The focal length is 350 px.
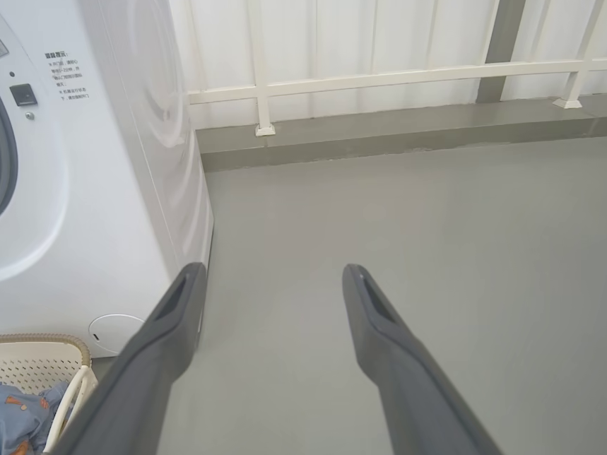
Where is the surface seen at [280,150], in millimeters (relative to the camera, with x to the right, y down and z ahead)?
(-73, -244, 1103)

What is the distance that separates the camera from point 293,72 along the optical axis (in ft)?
3.720

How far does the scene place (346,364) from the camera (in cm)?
56.0

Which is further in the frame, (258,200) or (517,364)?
(258,200)

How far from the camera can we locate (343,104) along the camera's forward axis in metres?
1.271

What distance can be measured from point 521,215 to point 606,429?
0.493 metres

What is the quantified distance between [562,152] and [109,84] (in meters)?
1.235

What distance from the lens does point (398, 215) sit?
87.9 cm

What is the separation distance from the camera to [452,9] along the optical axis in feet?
3.590

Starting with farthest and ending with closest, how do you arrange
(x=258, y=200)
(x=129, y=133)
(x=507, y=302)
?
(x=258, y=200)
(x=507, y=302)
(x=129, y=133)

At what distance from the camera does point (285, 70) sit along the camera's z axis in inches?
44.38

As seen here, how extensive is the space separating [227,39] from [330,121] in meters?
0.438

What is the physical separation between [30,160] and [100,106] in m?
0.122

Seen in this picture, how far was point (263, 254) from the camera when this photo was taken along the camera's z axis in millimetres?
780

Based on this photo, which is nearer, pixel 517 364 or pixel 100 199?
pixel 100 199

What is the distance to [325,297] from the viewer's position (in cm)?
67.5

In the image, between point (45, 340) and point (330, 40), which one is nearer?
point (45, 340)

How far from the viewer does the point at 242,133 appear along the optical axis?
117.4 centimetres

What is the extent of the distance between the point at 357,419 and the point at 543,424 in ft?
0.794

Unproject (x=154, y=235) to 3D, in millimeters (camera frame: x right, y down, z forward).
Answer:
(-187, 11, 421)

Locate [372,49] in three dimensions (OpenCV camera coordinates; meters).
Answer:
(0.218, -0.565, 1.117)

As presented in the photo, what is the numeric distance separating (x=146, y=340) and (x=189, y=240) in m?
0.535

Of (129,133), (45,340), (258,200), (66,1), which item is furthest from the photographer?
(258,200)
